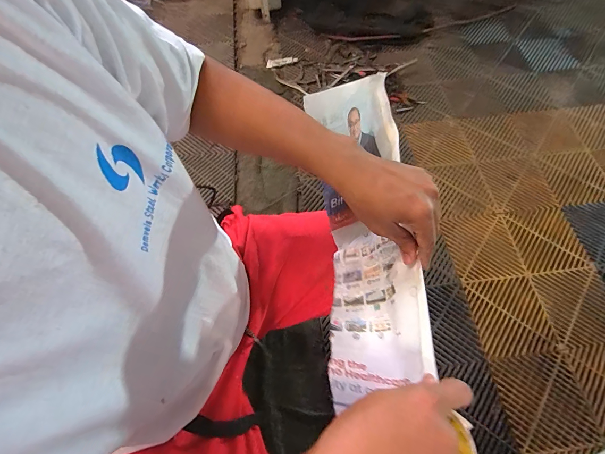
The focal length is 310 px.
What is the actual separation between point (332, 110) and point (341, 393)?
36.6 cm

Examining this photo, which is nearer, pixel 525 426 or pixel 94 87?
pixel 94 87

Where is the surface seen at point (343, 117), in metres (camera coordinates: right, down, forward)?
(0.061, -0.164, 0.461)

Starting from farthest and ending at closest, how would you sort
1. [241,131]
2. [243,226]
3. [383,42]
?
[383,42] > [243,226] > [241,131]

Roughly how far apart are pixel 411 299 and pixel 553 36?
5.353 ft

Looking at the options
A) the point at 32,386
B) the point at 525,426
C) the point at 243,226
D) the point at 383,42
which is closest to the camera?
the point at 32,386

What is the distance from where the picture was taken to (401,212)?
0.324 m

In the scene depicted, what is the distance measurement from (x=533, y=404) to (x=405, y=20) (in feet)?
4.676

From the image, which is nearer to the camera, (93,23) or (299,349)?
(93,23)

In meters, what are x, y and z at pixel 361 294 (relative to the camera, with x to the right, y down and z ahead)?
(0.087, 0.099, 0.450)

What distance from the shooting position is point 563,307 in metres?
0.823

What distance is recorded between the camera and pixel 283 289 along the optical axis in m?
0.505

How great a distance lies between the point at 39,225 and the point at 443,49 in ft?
5.001

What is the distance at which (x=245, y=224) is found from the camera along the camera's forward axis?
57.1cm

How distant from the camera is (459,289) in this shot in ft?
2.757

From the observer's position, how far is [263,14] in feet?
4.286

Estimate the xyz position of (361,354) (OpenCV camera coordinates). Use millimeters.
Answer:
(77, 165, 397)

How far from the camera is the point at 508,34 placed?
133.8 cm

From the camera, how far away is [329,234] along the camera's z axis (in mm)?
526

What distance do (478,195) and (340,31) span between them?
2.848 ft

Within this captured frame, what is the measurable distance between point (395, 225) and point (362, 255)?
134 millimetres

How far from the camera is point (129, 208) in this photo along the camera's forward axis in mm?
261

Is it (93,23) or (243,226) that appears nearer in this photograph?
(93,23)
